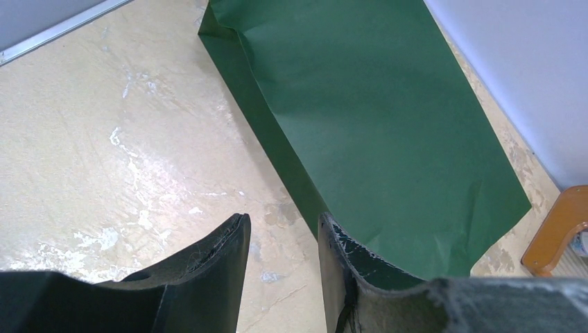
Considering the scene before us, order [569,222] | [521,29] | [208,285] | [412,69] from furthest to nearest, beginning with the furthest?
[569,222] > [521,29] > [412,69] > [208,285]

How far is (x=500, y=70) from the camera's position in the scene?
48.1 cm

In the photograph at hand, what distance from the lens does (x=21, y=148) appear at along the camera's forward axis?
26.8 centimetres

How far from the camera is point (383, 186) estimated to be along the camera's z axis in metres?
0.299

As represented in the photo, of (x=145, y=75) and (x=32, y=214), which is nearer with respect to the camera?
(x=32, y=214)

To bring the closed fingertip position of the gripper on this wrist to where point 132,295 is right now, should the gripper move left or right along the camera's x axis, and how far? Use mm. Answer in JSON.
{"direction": "left", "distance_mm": 17}

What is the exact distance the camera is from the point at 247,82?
0.294 m

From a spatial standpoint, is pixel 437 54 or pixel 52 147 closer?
pixel 52 147

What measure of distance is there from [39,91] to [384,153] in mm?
339

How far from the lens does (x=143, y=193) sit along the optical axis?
0.974 feet

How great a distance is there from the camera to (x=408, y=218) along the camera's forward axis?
0.300 m

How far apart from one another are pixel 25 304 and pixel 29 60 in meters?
0.357

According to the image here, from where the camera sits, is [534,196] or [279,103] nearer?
[279,103]

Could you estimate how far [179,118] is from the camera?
1.048 feet

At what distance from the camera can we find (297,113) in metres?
0.289

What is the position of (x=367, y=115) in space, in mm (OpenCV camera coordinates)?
(72, -56, 311)

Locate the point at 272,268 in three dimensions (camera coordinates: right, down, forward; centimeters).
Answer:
(-2.9, 10.9, 33.0)

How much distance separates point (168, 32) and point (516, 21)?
0.471 m

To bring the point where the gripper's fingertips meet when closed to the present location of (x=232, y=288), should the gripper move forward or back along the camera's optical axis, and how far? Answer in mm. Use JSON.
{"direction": "back", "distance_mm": 40}

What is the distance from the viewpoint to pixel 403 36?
1.119 ft

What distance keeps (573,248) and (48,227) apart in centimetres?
70.6

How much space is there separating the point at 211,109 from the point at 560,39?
471 mm

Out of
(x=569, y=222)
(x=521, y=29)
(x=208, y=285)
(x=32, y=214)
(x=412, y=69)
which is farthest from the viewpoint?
(x=569, y=222)

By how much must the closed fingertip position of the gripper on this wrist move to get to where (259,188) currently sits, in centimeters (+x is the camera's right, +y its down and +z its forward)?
(-3.6, -0.3, 19.0)

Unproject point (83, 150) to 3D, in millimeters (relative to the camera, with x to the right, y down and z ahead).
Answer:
(-207, -19, 285)

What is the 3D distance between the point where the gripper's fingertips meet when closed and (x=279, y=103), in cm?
16.3

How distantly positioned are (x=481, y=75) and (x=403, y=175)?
12.67 inches
